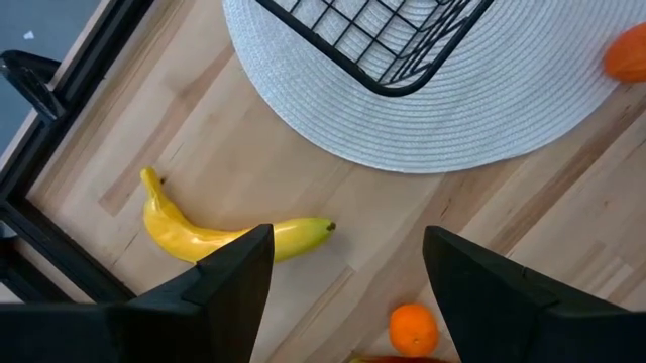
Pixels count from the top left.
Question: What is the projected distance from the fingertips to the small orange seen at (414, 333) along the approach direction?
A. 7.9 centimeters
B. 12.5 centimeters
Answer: B.

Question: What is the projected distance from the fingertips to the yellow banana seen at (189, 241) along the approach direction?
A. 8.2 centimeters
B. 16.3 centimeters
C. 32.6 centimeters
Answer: B.

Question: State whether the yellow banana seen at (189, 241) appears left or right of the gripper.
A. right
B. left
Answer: B.

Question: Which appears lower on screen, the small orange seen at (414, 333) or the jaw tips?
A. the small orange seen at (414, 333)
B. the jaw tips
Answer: A.

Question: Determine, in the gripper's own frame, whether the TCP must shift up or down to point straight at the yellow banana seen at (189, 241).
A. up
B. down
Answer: B.

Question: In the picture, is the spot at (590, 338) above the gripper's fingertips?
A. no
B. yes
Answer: A.

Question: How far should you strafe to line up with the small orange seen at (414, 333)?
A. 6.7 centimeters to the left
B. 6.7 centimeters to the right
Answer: B.

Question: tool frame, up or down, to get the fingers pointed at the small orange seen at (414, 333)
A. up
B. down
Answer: B.

